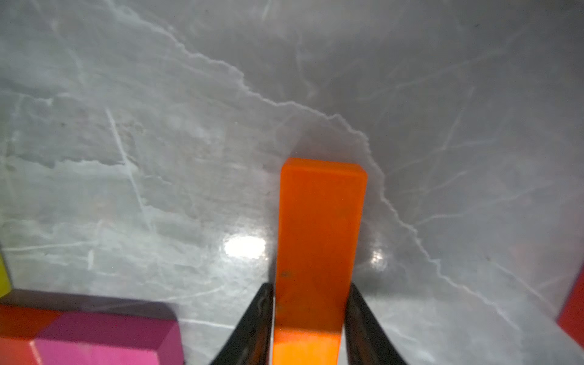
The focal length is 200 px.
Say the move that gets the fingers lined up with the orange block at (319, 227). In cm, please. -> Right by 0.7 cm, up by 4.0 cm.
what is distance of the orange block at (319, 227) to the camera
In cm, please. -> 7.4 cm.
